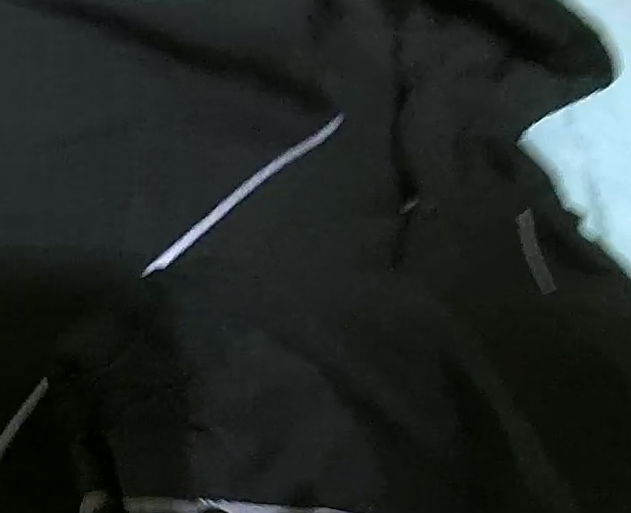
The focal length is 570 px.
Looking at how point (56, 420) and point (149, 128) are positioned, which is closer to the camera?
point (56, 420)

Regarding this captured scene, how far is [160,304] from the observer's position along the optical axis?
7.03 inches

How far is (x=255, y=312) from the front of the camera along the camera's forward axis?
193mm

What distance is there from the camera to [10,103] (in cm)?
17.8

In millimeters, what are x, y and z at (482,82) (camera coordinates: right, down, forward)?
(95, -96, 295)

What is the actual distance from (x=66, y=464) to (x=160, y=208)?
9.6 cm

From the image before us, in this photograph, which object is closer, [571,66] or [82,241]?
[82,241]

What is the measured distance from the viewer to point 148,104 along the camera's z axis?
0.688 feet

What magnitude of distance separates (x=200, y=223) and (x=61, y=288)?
5.8 centimetres

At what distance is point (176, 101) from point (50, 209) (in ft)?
0.236

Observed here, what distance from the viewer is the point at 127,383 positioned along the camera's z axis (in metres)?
0.161

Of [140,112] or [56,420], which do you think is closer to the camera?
[56,420]

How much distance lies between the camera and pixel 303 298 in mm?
207

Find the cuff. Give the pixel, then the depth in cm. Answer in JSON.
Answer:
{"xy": [118, 374], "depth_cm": 16.2}

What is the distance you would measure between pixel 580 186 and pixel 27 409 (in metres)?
0.399

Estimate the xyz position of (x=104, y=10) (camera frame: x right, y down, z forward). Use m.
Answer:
(-0.080, -0.105, 0.209)

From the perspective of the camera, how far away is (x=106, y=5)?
8.23 inches

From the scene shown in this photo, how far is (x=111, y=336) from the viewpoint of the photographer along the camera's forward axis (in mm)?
166
